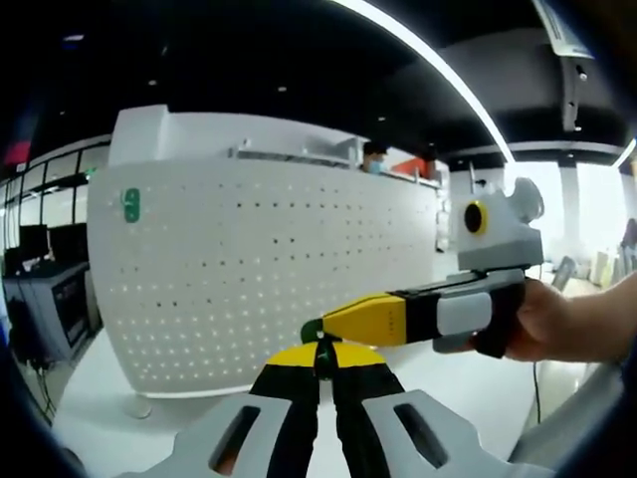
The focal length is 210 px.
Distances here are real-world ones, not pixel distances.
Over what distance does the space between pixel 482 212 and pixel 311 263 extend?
0.253 metres

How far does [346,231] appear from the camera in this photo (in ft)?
1.169

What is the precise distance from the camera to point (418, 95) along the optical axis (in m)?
2.072

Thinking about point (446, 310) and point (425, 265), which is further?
point (425, 265)

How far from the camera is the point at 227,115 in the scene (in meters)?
2.221

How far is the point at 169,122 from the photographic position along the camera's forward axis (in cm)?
186.6

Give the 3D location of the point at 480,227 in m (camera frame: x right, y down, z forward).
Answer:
(0.118, -0.012, 0.125)

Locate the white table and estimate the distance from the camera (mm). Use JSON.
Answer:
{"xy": [468, 383], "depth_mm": 253}

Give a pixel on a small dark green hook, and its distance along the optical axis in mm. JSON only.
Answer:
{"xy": [313, 330], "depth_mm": 118}

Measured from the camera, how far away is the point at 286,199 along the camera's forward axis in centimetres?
29.8

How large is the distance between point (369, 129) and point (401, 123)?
541 mm

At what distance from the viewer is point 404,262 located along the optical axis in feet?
1.462

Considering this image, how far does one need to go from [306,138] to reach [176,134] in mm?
1825

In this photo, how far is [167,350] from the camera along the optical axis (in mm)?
222

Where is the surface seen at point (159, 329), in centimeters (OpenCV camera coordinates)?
(-23.1, 12.2, 21.7)

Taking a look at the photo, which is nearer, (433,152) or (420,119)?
(420,119)

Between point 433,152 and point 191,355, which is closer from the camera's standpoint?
point 191,355

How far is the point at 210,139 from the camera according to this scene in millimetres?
2188

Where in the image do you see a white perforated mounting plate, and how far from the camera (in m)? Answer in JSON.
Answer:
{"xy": [269, 269], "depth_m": 0.296}

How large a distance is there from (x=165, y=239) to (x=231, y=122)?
2.770 meters
